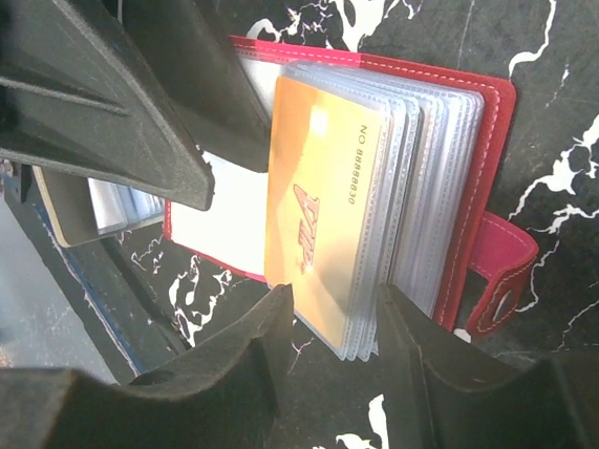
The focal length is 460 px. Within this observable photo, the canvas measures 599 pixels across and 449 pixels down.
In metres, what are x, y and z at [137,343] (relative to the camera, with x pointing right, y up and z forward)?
(-0.133, -0.099, 0.388)

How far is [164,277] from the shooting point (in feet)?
1.051

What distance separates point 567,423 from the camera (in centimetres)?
3.1

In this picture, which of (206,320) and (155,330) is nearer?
(206,320)

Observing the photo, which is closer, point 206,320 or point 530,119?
point 530,119

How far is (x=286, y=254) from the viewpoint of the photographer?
17.6cm

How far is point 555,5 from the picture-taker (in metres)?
0.119

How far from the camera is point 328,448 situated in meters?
0.241

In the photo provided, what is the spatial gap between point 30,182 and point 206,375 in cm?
46.4

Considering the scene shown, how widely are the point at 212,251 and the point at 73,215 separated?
3.07 inches

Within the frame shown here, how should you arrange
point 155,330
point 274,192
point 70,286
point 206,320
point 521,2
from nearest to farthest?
point 521,2, point 274,192, point 206,320, point 155,330, point 70,286

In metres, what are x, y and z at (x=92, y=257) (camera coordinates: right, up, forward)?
(-0.176, -0.029, 0.405)

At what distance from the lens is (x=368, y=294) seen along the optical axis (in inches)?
5.83

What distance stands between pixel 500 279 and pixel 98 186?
209 millimetres

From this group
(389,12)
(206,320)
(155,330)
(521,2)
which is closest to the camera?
(521,2)

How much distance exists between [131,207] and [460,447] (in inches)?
9.46

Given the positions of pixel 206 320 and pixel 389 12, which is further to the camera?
pixel 206 320

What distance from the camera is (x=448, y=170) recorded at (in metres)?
0.134

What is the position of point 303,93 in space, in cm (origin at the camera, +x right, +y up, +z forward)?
(0.2, 4.3, 15.2)

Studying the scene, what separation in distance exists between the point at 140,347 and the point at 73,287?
0.110 m

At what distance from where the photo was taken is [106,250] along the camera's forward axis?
1.248ft

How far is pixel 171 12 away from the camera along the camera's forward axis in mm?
172

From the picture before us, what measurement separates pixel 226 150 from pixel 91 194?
106 millimetres
